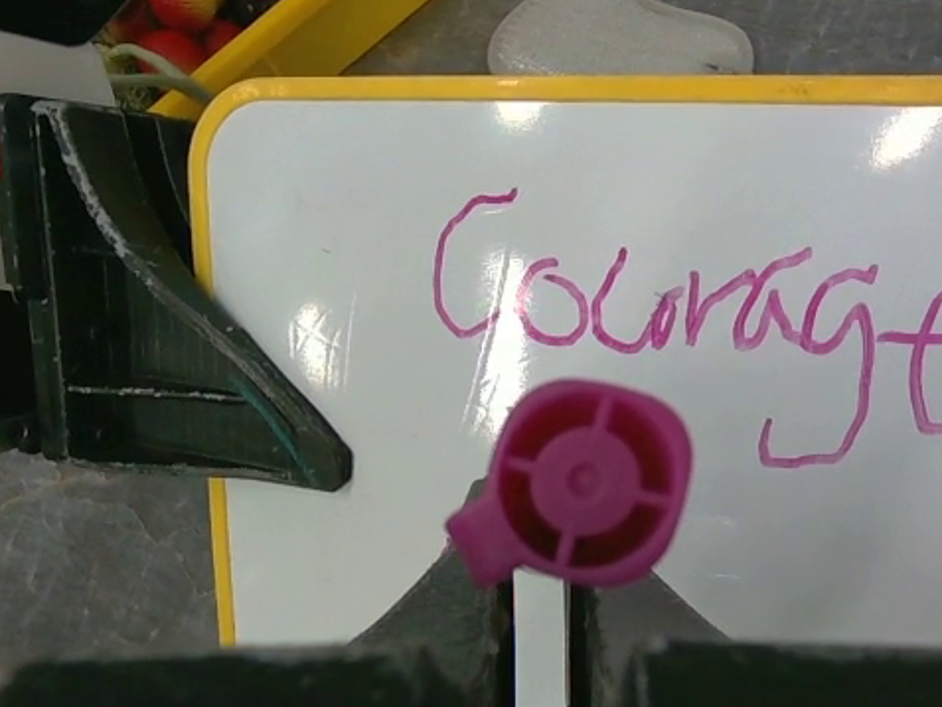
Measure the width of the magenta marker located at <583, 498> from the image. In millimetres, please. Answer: Roughly 18mm.
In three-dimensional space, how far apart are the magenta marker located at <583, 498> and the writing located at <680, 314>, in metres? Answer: Roughly 0.121m.
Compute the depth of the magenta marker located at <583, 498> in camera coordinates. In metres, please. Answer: Roughly 0.067m.
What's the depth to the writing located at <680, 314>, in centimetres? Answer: Roughly 18.2cm.
